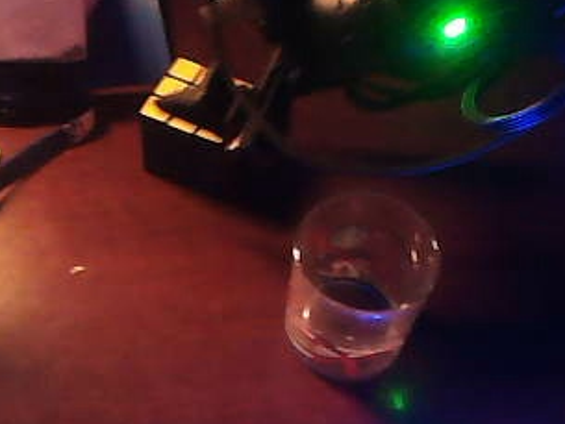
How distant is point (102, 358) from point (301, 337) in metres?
0.12

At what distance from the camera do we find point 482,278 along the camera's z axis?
1.814 ft

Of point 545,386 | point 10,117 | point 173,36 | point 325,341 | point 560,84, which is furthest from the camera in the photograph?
point 173,36

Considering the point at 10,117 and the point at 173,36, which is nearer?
the point at 10,117

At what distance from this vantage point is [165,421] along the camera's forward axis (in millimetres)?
479

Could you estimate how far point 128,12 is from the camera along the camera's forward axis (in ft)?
2.13

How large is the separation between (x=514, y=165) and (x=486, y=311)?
0.13 meters

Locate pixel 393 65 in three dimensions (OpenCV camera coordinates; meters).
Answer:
(0.056, -0.074, 0.424)

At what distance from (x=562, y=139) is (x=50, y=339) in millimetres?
393

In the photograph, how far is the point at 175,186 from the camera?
0.57 metres

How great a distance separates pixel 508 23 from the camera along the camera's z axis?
36.9cm

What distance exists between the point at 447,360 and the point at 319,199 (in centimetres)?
14.2

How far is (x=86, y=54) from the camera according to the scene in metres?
0.60

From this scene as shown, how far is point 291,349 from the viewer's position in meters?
0.51

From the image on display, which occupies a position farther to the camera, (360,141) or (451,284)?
(360,141)

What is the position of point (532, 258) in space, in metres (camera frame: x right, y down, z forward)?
(0.169, 0.031, 0.565)

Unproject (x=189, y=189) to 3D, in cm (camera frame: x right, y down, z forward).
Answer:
(-6.3, -1.5, 57.4)

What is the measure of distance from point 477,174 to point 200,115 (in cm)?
22.1

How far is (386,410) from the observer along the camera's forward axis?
19.46 inches

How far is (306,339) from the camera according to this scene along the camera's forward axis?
480 millimetres

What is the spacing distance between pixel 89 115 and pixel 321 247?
20.6 centimetres

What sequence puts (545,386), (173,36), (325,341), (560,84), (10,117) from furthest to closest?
(173,36)
(10,117)
(545,386)
(325,341)
(560,84)

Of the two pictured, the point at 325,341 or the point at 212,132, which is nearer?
the point at 325,341
